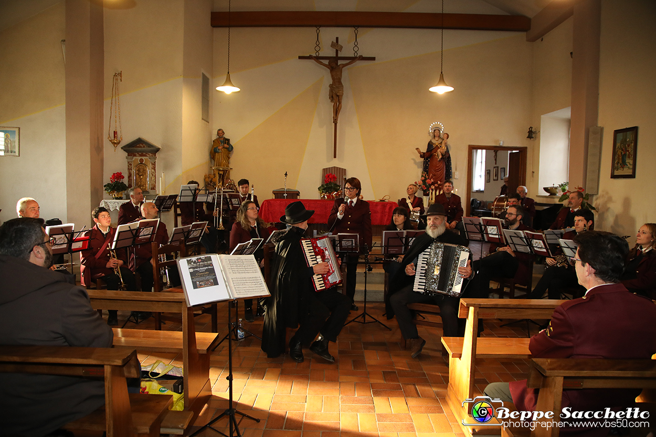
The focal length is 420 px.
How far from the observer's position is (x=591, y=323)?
2.01 metres

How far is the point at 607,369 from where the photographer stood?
6.26ft

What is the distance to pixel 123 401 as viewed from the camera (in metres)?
2.04

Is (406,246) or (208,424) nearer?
(208,424)

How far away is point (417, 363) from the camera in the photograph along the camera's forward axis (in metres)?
3.94

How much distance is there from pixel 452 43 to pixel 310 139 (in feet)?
14.8

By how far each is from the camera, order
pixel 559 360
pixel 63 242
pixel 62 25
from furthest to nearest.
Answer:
pixel 62 25 > pixel 63 242 > pixel 559 360

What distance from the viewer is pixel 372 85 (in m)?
11.1

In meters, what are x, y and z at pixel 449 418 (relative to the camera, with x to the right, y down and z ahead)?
(0.87, 1.43, 3.00)

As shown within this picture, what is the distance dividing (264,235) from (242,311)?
1045mm

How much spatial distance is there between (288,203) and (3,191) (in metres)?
6.23

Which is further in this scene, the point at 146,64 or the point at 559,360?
the point at 146,64

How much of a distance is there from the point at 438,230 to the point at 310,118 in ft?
24.6

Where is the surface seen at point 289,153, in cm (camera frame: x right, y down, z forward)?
(-102, -172, 1119)

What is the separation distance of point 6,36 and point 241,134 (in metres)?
5.31

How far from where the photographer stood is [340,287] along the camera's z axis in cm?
564

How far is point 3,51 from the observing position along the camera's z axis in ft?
29.3

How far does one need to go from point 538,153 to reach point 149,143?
30.9ft

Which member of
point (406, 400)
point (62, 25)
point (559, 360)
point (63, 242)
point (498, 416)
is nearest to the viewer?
point (559, 360)

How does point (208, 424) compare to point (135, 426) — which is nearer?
point (135, 426)

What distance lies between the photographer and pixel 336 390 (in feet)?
11.2

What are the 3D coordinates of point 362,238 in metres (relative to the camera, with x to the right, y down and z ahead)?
(0.48, 0.27, 5.74)

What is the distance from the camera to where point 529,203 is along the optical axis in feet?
28.6
